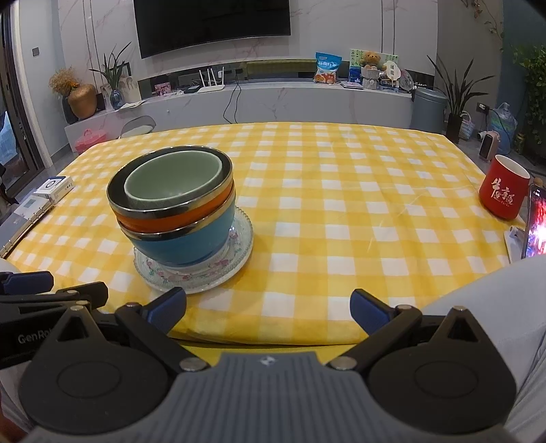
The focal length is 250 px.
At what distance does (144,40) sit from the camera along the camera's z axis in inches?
54.95

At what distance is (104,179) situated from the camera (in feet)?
1.553

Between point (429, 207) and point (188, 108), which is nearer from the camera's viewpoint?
point (429, 207)

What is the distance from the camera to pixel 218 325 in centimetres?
22.3

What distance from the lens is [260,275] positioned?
0.265m

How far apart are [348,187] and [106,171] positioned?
1.731 ft

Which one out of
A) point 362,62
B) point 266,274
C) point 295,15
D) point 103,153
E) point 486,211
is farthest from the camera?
point 362,62

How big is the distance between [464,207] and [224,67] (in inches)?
74.15

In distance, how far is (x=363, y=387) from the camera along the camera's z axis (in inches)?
1.81

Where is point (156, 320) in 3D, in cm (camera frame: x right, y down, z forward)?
(-4.8, 3.9, 9.6)

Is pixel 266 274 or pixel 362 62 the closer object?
pixel 266 274

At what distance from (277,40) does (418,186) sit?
1.700 m

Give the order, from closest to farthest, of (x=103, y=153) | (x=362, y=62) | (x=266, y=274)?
(x=266, y=274) → (x=103, y=153) → (x=362, y=62)

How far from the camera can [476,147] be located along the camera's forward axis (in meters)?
1.482

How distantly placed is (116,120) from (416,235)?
224.6cm

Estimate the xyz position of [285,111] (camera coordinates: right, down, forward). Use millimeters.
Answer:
(113, -808, 1623)

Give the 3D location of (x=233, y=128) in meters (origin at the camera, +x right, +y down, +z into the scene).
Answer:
(-0.089, -0.256, 0.609)

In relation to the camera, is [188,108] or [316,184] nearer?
[316,184]

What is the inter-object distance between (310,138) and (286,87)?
48.13 inches

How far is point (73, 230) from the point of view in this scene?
34.3cm

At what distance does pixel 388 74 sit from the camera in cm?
144.1

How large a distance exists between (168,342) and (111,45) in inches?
98.43

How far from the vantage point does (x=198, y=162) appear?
9.61 inches
